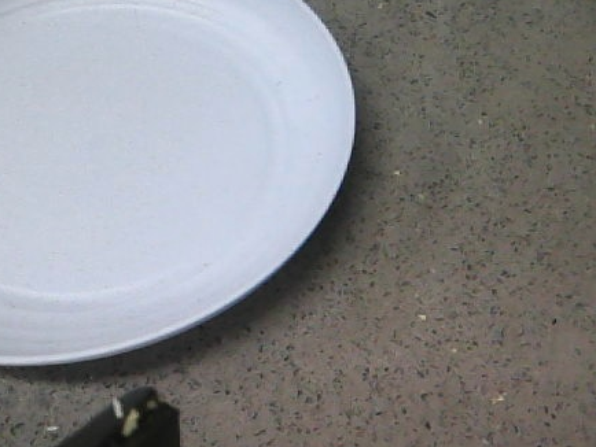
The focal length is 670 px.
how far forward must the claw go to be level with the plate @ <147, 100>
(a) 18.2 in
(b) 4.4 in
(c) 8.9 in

c

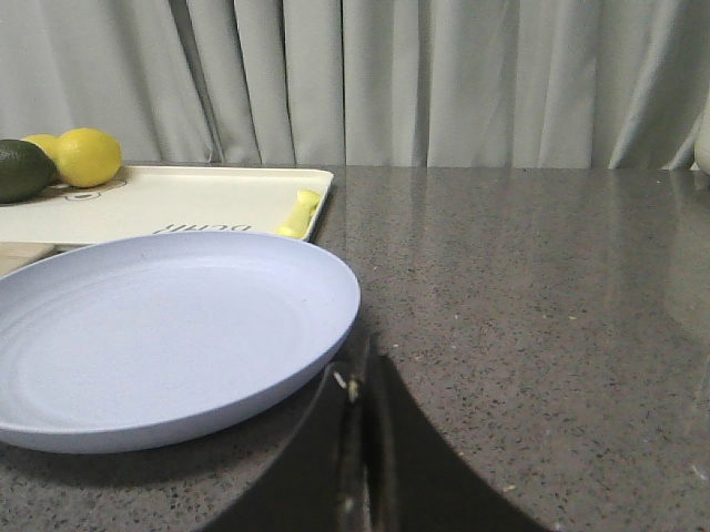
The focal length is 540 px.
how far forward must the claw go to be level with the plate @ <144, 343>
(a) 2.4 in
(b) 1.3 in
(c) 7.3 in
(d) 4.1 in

c

